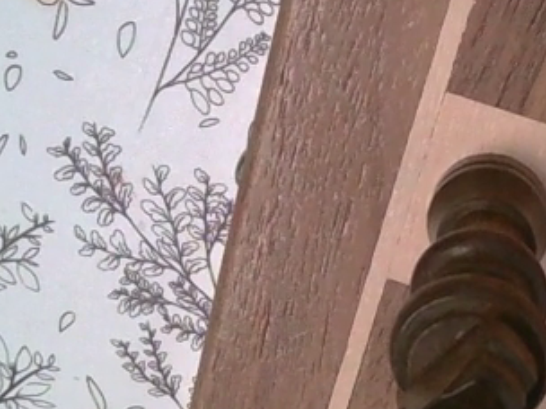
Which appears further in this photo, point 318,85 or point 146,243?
point 146,243

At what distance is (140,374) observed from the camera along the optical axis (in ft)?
0.556

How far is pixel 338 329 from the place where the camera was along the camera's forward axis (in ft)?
0.411

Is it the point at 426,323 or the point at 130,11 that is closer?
the point at 426,323

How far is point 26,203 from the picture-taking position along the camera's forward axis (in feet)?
0.535

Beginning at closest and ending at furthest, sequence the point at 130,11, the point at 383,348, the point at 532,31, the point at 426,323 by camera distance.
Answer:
the point at 426,323, the point at 532,31, the point at 383,348, the point at 130,11

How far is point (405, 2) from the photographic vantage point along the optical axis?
0.347 feet

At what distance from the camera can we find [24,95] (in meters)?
0.155

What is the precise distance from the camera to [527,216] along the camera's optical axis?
0.337ft

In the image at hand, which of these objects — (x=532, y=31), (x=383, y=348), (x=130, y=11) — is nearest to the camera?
(x=532, y=31)

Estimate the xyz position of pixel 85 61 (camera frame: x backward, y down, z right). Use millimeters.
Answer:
(-150, -26, -33)

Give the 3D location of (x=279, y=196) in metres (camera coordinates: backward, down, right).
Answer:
(-0.121, -0.001, 0.001)

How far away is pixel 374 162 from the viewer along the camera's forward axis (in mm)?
114

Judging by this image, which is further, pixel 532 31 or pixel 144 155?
pixel 144 155

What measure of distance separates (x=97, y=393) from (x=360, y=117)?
95 millimetres

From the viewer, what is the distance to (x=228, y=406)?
13.6cm

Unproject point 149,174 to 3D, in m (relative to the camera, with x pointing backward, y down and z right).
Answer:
(-0.154, -0.005, -0.022)

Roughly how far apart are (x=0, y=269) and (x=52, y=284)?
1.1 cm

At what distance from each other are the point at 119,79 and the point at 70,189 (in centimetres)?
2.5

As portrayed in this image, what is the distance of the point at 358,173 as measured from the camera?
0.380ft

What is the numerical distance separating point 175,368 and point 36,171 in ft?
0.156

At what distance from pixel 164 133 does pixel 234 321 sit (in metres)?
0.040
